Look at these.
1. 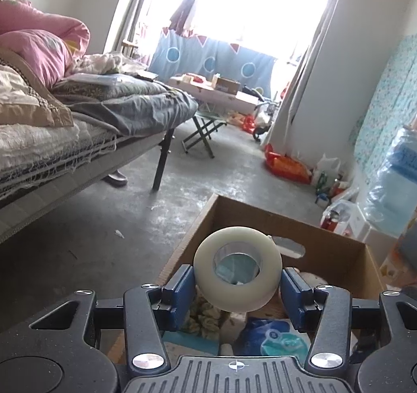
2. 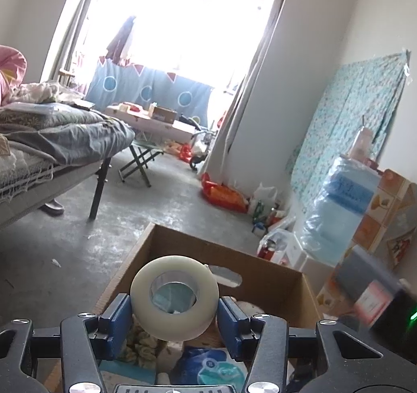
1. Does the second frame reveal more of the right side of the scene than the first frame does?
Yes
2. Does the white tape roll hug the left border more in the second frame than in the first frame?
Yes
